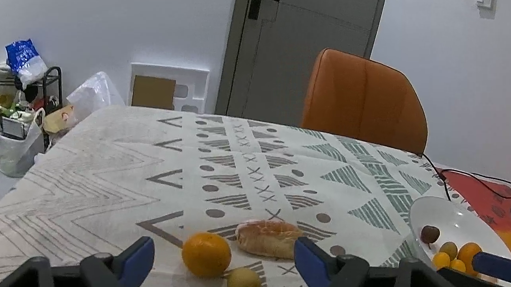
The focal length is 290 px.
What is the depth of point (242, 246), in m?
0.260
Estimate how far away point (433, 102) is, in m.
1.057
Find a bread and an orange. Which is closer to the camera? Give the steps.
Bread: pixel (271, 238), depth ≈ 26.2 cm
Orange: pixel (205, 250), depth ≈ 21.7 cm
Comparison: 21.7 < 26.2
Answer: orange
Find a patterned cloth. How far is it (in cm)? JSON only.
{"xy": [130, 174], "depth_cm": 32.8}
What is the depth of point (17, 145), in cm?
125.7
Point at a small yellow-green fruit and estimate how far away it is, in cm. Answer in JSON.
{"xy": [244, 283], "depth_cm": 20.6}
